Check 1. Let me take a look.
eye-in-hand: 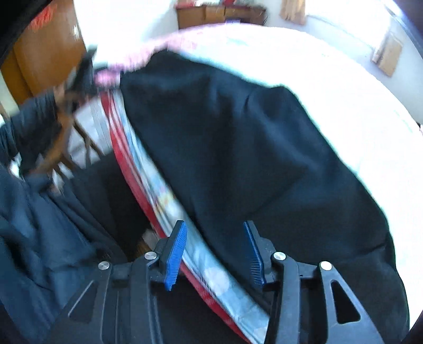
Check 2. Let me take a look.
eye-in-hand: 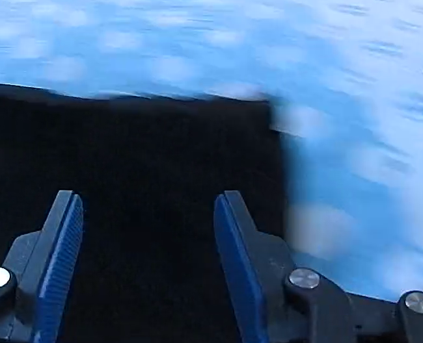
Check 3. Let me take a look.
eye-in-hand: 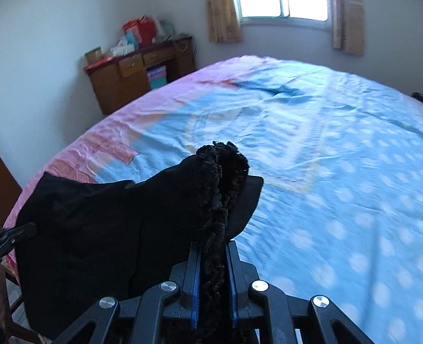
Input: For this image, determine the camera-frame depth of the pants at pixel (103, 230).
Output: 16 cm.
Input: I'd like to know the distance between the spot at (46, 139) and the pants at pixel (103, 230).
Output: 209 cm.
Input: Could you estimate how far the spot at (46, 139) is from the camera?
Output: 151 cm.
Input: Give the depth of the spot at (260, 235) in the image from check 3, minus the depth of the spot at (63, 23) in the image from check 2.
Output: -10 cm.
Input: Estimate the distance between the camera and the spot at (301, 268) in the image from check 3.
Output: 20 cm.
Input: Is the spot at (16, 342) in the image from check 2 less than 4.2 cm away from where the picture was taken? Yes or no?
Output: No.
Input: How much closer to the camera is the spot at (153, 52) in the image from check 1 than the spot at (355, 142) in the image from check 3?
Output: 6 cm.
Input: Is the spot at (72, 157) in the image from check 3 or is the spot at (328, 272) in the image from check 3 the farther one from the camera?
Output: The spot at (72, 157) in the image from check 3.
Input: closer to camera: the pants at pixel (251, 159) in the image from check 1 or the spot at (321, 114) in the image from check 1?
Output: The pants at pixel (251, 159) in the image from check 1.
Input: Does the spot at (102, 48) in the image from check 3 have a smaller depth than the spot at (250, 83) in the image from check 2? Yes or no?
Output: No.
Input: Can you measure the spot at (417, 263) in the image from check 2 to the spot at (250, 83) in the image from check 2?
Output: 17 cm.
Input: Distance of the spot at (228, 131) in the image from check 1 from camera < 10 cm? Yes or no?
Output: No.
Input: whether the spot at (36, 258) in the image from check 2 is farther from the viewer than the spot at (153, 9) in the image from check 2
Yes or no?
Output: No.
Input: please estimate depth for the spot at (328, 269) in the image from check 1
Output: 5 cm.
